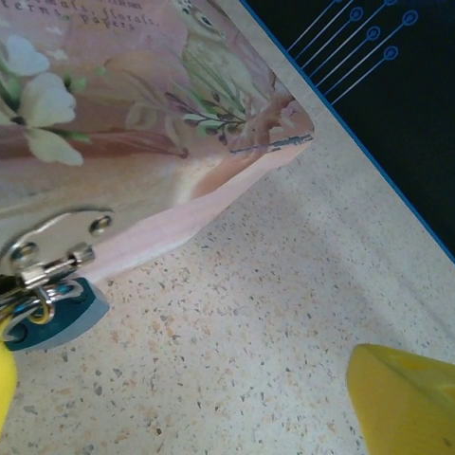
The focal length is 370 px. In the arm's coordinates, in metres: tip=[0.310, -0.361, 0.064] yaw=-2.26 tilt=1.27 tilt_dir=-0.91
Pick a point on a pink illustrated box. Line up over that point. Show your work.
Pink illustrated box: pixel (62, 114)
Where the gripper would land: (94, 408)
Error right in the image ≈ -0.050 m
Error up in the image ≈ 0.025 m
Image right, in the arm's axes = (cos(yaw), sin(yaw)) = (cos(-2.26), sin(-2.26)) = (-0.636, -0.772)
Image up, in the arm's axes = (-sin(yaw), cos(yaw)) = (0.772, -0.636)
Move = error right * image right + error up * image up = -0.050 * (-0.636, -0.772) + 0.025 * (0.772, -0.636) = (0.051, 0.023) m
Goal = tip + move = (0.310, -0.361) + (0.051, 0.023) = (0.361, -0.338) m
Distance to move = sqrt(0.051^2 + 0.023^2) = 0.056 m
Lined up before moving (within 0.02 m)? 0.056 >= 0.02, so no
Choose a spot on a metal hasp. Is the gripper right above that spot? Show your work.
Metal hasp: pixel (51, 248)
Where the gripper would land: (94, 408)
Error right in the image ≈ -0.041 m
Error up in the image ≈ 0.006 m
Image right, in the arm's axes = (cos(yaw), sin(yaw)) = (cos(-2.26), sin(-2.26)) = (-0.636, -0.772)
Image up, in the arm's axes = (-sin(yaw), cos(yaw)) = (0.772, -0.636)
Move = error right * image right + error up * image up = -0.041 * (-0.636, -0.772) + 0.006 * (0.772, -0.636) = (0.031, 0.028) m
Goal = tip + move = (0.310, -0.361) + (0.031, 0.028) = (0.341, -0.333) m
Distance to move = sqrt(0.031^2 + 0.028^2) = 0.042 m
Lined up (within 0.02 m)? 0.042 >= 0.02, so no
